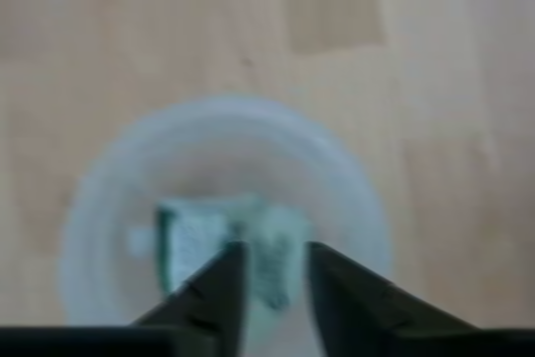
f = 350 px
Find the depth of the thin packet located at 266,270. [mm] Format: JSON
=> {"estimate_mm": 152}
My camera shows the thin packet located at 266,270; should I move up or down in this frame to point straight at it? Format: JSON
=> {"estimate": "down"}
